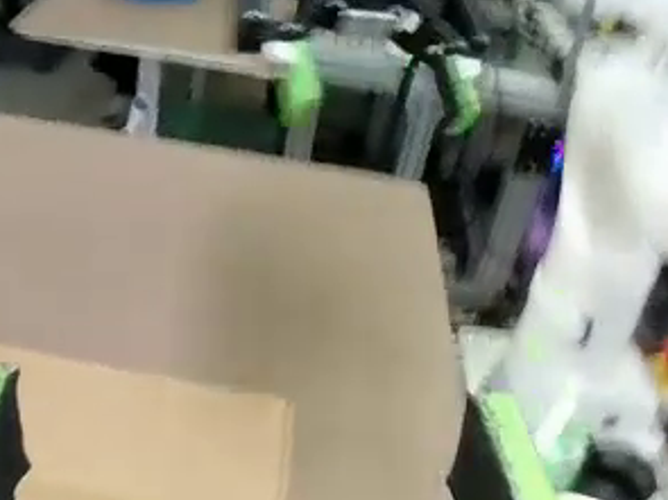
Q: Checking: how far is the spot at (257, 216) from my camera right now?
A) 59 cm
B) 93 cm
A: B
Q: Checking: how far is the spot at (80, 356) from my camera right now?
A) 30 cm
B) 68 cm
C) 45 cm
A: B
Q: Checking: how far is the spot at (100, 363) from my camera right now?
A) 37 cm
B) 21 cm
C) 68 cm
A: C
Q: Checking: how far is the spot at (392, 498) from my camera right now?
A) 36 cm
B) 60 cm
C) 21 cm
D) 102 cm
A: B
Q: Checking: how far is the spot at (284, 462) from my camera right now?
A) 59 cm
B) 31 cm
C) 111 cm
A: A
